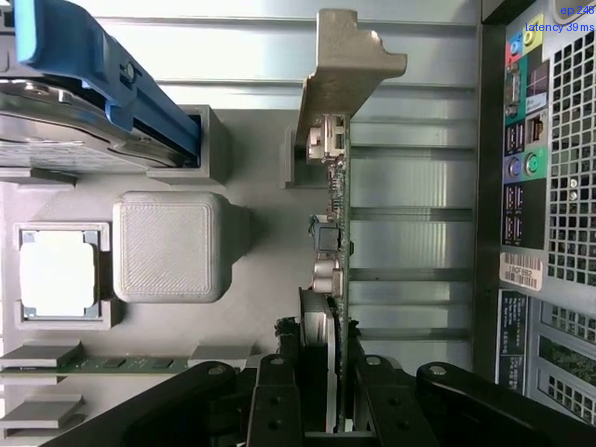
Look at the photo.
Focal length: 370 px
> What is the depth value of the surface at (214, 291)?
9.4 cm
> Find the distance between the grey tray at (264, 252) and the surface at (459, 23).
19.2 cm
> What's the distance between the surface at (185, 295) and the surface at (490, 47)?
23.0 cm
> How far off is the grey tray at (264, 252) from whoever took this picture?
23.3 cm
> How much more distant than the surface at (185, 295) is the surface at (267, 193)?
14.0 cm
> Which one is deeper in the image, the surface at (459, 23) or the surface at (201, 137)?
The surface at (459, 23)
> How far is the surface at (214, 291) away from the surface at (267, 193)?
14.4 cm
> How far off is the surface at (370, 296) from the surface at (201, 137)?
14.3 cm
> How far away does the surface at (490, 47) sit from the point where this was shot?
21.9 cm
